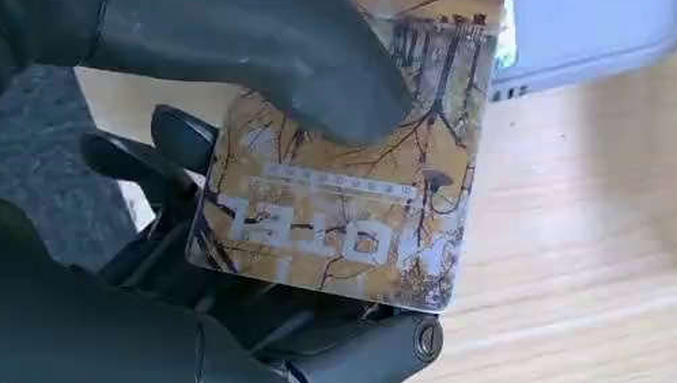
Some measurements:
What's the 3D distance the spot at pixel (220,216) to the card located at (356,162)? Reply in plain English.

The segment joining the spot at pixel (220,216) and the card located at (356,162) has a length of 3 cm.

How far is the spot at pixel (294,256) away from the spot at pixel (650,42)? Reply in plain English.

The real-world distance between the spot at pixel (294,256) and the spot at pixel (650,42) is approximately 14 cm.

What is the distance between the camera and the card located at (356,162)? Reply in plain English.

In camera coordinates, the card located at (356,162) has a depth of 12 cm.

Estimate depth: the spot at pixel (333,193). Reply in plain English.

In camera coordinates, the spot at pixel (333,193) has a depth of 12 cm.

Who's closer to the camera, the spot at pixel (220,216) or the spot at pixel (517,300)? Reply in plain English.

Depth-wise, of the spot at pixel (220,216) and the spot at pixel (517,300), the nearer is the spot at pixel (220,216).

